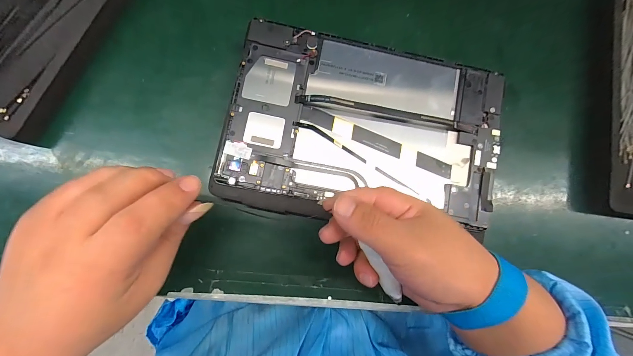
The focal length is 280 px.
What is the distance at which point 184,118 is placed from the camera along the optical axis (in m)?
0.258

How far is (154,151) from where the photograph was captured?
254 millimetres

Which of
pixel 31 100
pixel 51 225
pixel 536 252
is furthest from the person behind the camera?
pixel 536 252

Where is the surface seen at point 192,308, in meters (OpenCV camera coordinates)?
(-0.164, 0.173, 0.370)

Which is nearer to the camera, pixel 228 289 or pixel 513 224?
pixel 228 289

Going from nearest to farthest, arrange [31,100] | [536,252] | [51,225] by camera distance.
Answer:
[51,225], [31,100], [536,252]

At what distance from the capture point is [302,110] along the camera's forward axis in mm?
244

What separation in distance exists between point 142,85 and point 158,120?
0.036 meters

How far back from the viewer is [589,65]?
304mm

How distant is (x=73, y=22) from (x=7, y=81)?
0.242 ft

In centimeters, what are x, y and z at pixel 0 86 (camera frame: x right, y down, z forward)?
(-26.7, -7.7, 23.6)

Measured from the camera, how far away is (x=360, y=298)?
258 mm

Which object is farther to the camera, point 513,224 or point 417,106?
point 513,224

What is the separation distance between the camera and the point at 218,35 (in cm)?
27.1

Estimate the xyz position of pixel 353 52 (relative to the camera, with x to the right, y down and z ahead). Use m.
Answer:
(0.034, -0.115, 0.254)

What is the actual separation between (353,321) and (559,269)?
207 millimetres

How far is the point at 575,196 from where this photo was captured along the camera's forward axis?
29.7cm

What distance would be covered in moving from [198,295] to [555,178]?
1.214 ft

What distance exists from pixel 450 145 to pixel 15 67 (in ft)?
1.266

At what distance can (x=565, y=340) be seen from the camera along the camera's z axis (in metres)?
0.165

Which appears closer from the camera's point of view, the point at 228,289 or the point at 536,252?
the point at 228,289

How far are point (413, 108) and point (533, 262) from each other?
0.192m

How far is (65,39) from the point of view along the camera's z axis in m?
0.242
